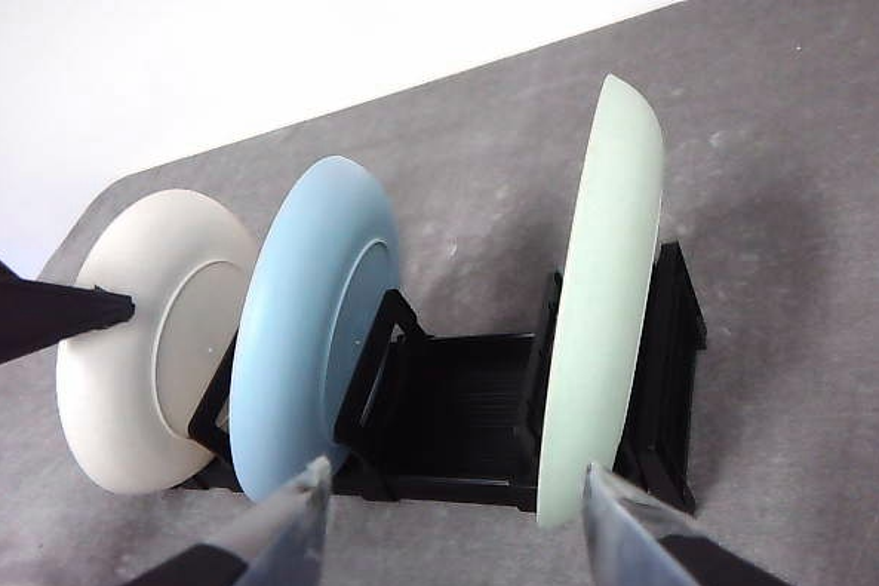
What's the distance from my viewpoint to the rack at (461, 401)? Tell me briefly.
436 mm from the camera.
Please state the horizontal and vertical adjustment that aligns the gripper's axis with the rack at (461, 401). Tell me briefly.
It's 3 mm to the right and 114 mm down.
